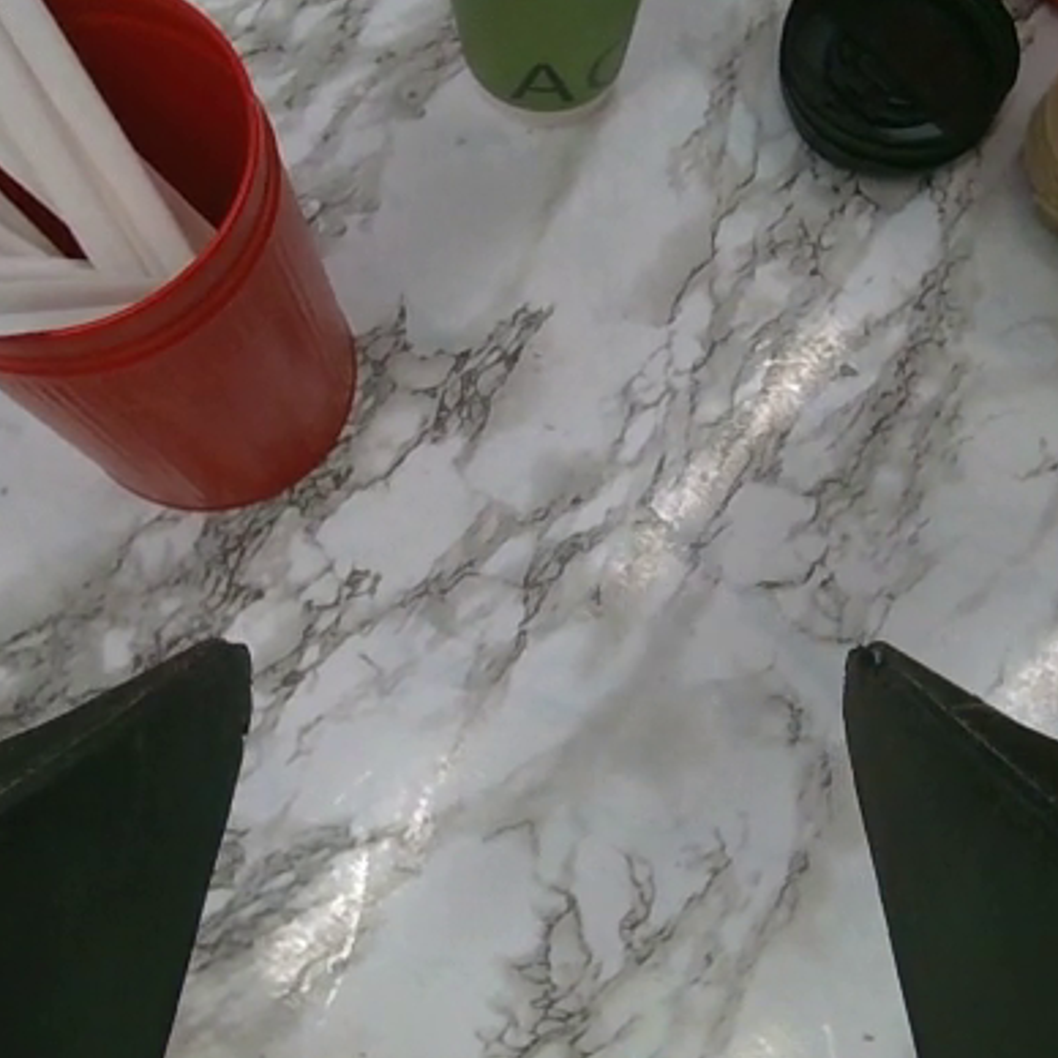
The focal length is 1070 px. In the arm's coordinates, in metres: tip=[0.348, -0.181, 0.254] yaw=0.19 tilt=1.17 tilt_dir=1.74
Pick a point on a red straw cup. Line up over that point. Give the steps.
Red straw cup: at (208, 396)
Spot straight below the gripper: (541, 779)
Error right in the image: about -0.095 m
Error up in the image: about 0.099 m
Image right, in the arm's axes = (cos(yaw), sin(yaw)) = (cos(0.19), sin(0.19)) = (0.982, 0.189)
Image up, in the arm's axes = (-sin(yaw), cos(yaw)) = (-0.189, 0.982)
Move = error right * image right + error up * image up = -0.095 * (0.982, 0.189) + 0.099 * (-0.189, 0.982) = (-0.112, 0.079) m
New position = tip + move = (0.348, -0.181) + (-0.112, 0.079) = (0.236, -0.102) m
Length of the move = sqrt((-0.112)^2 + 0.079^2) = 0.137 m
Lined up before moving (within 0.02 m)? 0.137 >= 0.02, so no
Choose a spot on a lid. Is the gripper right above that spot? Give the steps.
Lid: at (898, 42)
Spot straight below the gripper: (541, 779)
Error right in the image: about 0.140 m
Error up in the image: about 0.289 m
Image right, in the arm's axes = (cos(yaw), sin(yaw)) = (cos(0.19), sin(0.19)) = (0.982, 0.189)
Image up, in the arm's axes = (-sin(yaw), cos(yaw)) = (-0.189, 0.982)
Move = error right * image right + error up * image up = 0.140 * (0.982, 0.189) + 0.289 * (-0.189, 0.982) = (0.083, 0.310) m
New position = tip + move = (0.348, -0.181) + (0.083, 0.310) = (0.431, 0.129) m
Length of the move = sqrt(0.083^2 + 0.310^2) = 0.321 m
Lined up (within 0.02 m)? 0.321 >= 0.02, so no
